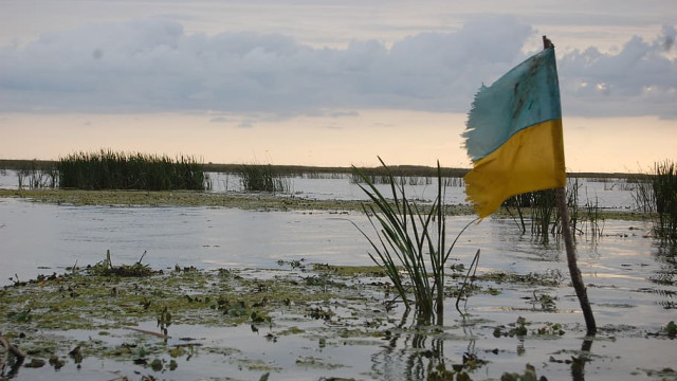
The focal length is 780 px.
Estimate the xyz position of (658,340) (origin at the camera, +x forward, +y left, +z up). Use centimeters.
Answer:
(682, -279, -130)

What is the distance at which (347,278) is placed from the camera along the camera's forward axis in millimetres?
10344

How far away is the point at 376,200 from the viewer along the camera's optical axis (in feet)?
22.7

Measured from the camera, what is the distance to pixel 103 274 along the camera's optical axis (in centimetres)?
1008

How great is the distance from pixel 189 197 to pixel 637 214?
15774mm

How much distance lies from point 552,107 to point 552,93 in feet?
0.37

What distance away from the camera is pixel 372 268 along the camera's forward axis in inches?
451

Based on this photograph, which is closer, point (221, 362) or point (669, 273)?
point (221, 362)

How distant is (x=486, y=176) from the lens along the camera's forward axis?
21.0ft

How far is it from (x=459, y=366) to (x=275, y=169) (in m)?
34.8

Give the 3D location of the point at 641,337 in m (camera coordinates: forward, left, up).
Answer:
(6.94, -2.68, -1.30)

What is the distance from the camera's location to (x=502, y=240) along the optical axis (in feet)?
54.0

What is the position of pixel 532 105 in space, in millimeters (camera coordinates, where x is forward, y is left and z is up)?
(6254, -1550, 680)

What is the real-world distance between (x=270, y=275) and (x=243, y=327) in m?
3.51

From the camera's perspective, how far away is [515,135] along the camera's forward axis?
6.31 metres

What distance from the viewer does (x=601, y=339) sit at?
679cm

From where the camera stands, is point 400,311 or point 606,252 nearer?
point 400,311

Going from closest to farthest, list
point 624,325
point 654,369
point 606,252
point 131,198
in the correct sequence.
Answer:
point 654,369
point 624,325
point 606,252
point 131,198

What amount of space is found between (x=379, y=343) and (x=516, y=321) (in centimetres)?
169

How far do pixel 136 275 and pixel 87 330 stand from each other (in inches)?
130

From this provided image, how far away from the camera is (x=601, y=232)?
1809 cm

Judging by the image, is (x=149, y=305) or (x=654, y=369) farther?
(x=149, y=305)

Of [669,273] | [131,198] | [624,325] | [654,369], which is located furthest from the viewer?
[131,198]
